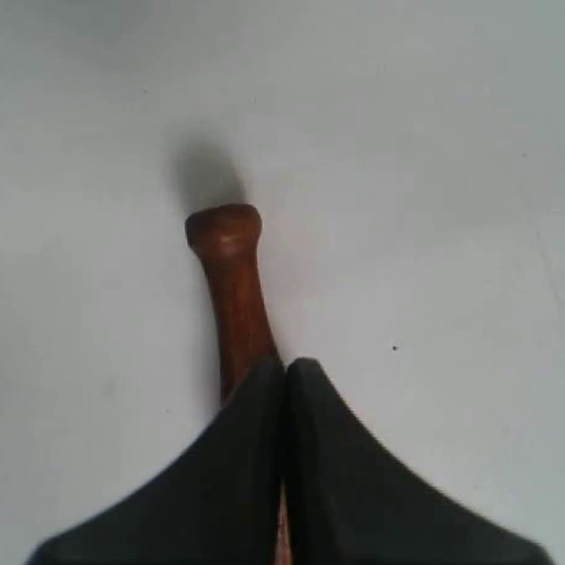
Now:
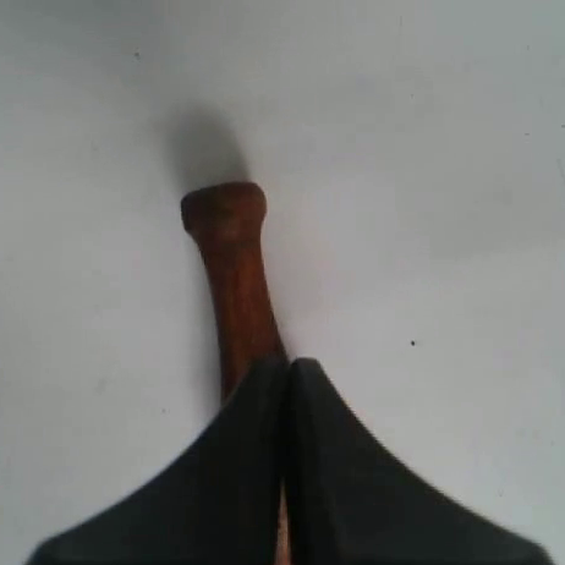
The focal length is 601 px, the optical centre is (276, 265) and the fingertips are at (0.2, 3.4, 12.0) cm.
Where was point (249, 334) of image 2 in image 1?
[246, 341]
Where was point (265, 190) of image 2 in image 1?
[261, 211]
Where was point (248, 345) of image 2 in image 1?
[246, 351]
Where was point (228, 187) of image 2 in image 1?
[227, 209]
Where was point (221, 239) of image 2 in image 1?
[222, 254]
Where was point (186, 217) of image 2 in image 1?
[189, 234]
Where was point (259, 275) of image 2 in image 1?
[256, 286]
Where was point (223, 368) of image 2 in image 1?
[222, 374]
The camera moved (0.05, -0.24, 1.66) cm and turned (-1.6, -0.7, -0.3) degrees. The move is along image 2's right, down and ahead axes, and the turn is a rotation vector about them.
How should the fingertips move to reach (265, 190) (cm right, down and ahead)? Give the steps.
Match in image 1: (261, 211)
Lens distortion: small
Without the rotation = (261, 211) rotated by (1.6, 0.7, 0.3) degrees = (269, 194)
Shift in x = 269 - 265 = 4 px, too small to triangulate
Depth by eye ≈ 18.2 cm
Right of the camera = (x - centre x) * depth / focal length = (265 - 276) * 18.2 / 601 = -0.3 cm
Down from the camera = (y - centre y) * depth / focal length = (190 - 265) * 18.2 / 601 = -2.3 cm
Offset = (right, down, depth) - fingertips = (-0.3, -2.3, 18.2) - (0.2, 3.4, 12.0) = (-0.5, -5.7, 6.2) cm
Between the fingers? no
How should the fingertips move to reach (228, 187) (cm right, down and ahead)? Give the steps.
Match in image 1: (227, 209)
Lens distortion: small
Without the rotation = (227, 209) rotated by (1.6, 0.7, 0.3) degrees = (235, 192)
Shift in x = 235 - 228 = 7 px, too small to triangulate
Depth by eye ≈ 16.8 cm
Right of the camera = (x - centre x) * depth / focal length = (228 - 276) * 16.8 / 601 = -1.3 cm
Down from the camera = (y - centre y) * depth / focal length = (187 - 265) * 16.8 / 601 = -2.2 cm
Offset = (right, down, depth) - fingertips = (-1.3, -2.2, 16.8) - (0.2, 3.4, 12.0) = (-1.5, -5.6, 4.8) cm
Between the fingers? no
